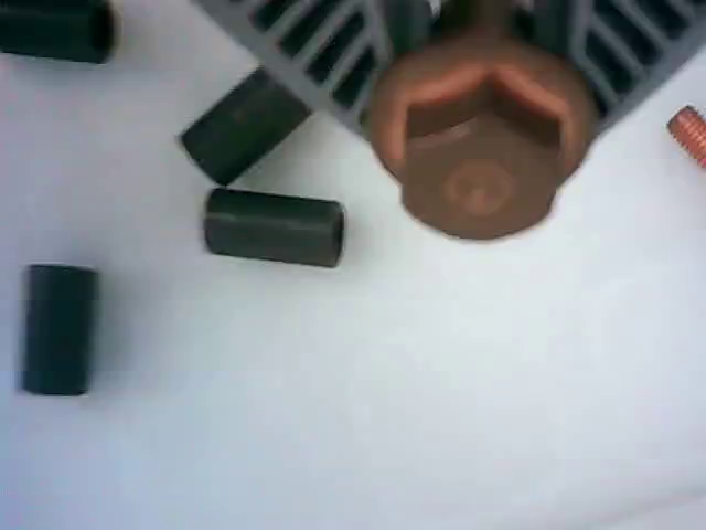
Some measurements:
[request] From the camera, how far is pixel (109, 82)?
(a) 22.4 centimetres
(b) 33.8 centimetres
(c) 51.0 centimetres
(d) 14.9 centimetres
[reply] (b) 33.8 centimetres
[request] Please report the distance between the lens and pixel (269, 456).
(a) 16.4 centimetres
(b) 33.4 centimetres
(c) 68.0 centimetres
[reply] (b) 33.4 centimetres
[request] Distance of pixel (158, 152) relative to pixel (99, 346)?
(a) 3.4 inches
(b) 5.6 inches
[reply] (b) 5.6 inches
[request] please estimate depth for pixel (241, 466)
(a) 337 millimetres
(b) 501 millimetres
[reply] (a) 337 millimetres
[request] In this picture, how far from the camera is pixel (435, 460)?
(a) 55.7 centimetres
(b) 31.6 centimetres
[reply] (b) 31.6 centimetres
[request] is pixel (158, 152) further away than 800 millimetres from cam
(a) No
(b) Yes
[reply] (a) No
